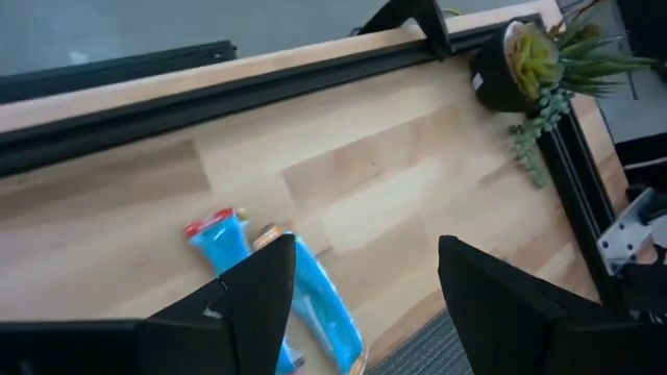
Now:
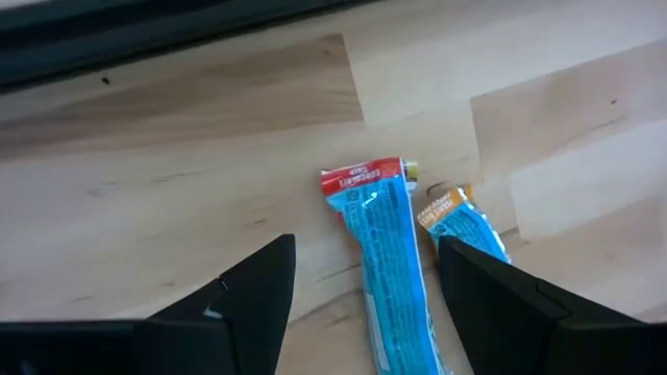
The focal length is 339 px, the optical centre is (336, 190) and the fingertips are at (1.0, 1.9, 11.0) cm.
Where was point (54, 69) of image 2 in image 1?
out of view
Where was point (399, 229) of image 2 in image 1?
[238, 251]
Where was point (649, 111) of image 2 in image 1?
[397, 167]
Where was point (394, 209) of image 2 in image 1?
[234, 239]
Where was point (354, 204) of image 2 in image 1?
[207, 240]
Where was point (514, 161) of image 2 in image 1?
[319, 204]
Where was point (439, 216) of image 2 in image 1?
[268, 242]
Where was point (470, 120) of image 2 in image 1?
[284, 182]
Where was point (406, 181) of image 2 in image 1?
[240, 221]
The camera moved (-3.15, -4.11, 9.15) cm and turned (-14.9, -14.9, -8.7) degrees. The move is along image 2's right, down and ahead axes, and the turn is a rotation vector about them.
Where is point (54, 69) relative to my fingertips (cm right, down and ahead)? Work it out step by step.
In image 1: out of view, so can't triangulate
Estimated depth ~ 12.2 cm
Right of the camera ~ -10.3 cm
Down from the camera ~ -4.4 cm
Offset = (right, down, depth) - fingertips = (-10.3, -4.4, 12.2) - (1.0, 1.9, 11.0) = (-11.3, -6.3, 1.2) cm
Between the fingers? no
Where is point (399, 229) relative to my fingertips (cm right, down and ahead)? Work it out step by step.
In image 1: (238, 251)
Lens distortion: small
Corrected for the turn = (238, 251) rotated by (14.9, 14.9, 8.7) degrees = (328, 153)
Shift in y = 153 - 229 = -76 px
Pixels from centre = 153 - 190 = -37 px
Depth = (focal length * move down - pixels from centre * move ahead) / shift = (339 * (-4.11) - (-37) * 9.15) / (-76) = (-1393.29 - (-338.55)) / (-76) = -1054.74 / (-76) = 13.9 cm
Right of the camera = (x - centre x) * depth / focal length = (399 - 336) * 13.9 / 339 = 2.6 cm
Down from the camera = (y - centre y) * depth / focal length = (229 - 190) * 13.9 / 339 = 1.6 cm
Offset = (right, down, depth) - fingertips = (2.6, 1.6, 13.9) - (1.0, 1.9, 11.0) = (1.6, -0.3, 2.9) cm
Between the fingers? no
